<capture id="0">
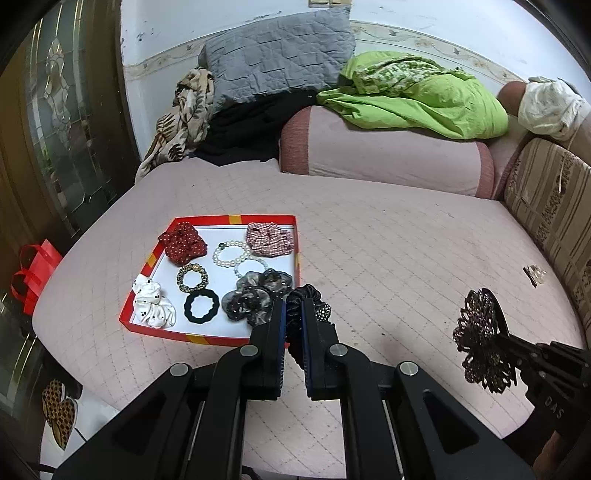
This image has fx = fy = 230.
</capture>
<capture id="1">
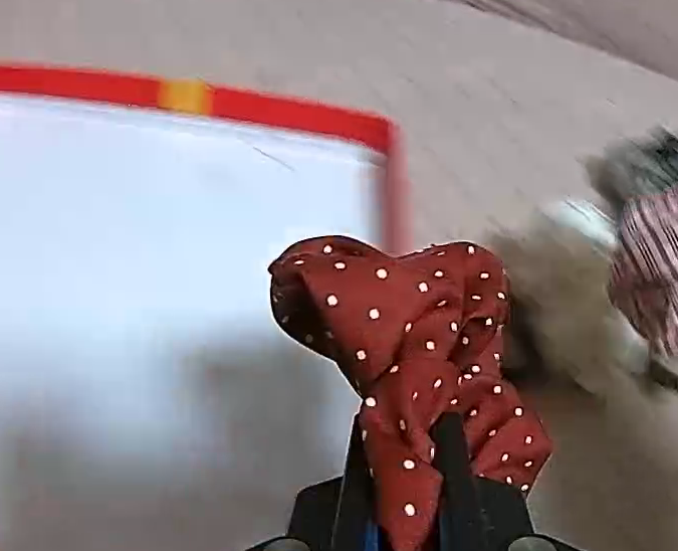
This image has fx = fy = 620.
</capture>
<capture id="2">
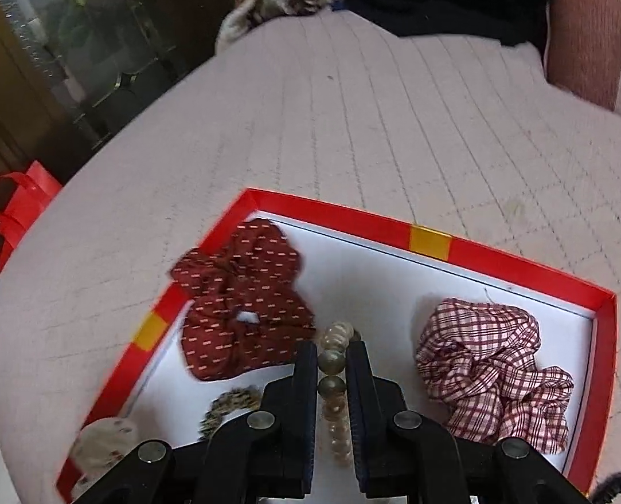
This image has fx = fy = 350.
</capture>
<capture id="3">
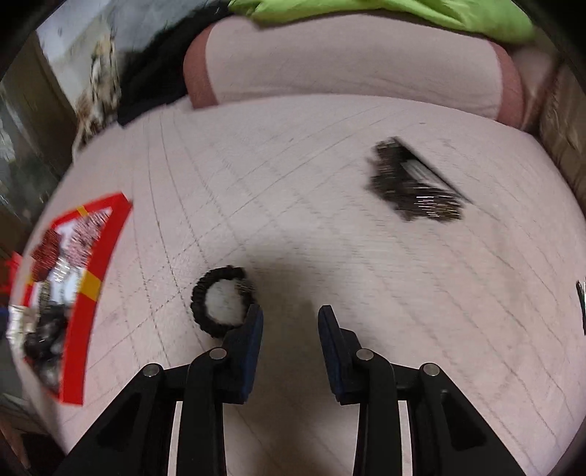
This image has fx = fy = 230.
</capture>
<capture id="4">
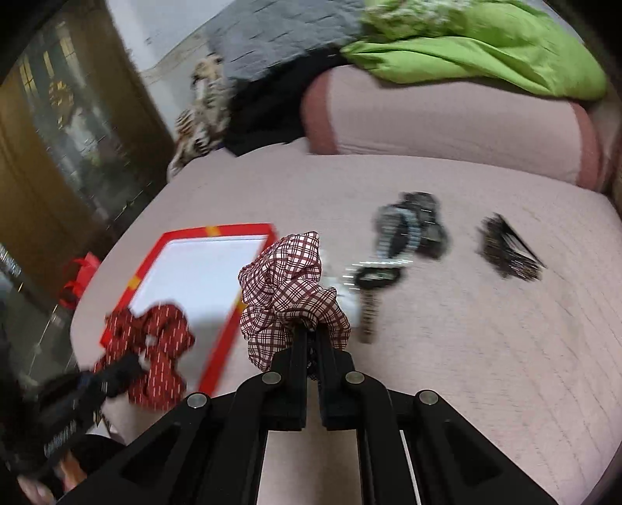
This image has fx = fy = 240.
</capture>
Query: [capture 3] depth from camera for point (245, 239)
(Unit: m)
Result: 0.189 m
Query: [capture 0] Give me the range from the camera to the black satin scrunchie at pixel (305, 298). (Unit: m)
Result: 0.121 m
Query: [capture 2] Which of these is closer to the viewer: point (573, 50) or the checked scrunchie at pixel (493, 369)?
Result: the checked scrunchie at pixel (493, 369)
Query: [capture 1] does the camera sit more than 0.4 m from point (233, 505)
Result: no
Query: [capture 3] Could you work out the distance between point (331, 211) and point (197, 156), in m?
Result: 0.208 m
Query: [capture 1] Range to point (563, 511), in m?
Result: 0.239 m
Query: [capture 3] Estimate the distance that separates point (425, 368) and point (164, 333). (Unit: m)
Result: 0.179 m
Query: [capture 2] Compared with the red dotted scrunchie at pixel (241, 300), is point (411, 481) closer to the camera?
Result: yes
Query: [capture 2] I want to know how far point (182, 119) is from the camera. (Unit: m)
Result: 0.444 m
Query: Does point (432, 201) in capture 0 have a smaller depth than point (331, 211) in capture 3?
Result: no
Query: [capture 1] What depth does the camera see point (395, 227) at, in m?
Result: 0.306 m
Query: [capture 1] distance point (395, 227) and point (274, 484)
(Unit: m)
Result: 0.140 m
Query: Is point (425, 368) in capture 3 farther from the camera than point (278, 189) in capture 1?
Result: no
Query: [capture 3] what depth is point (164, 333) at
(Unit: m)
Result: 0.156 m
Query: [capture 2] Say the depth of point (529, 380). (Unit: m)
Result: 0.131 m
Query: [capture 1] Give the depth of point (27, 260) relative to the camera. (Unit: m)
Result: 0.270 m
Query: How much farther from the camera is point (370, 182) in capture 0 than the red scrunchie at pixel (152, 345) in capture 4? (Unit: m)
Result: 0.503 m
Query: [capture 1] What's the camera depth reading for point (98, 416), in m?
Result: 0.230 m
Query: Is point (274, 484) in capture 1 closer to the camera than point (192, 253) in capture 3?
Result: no
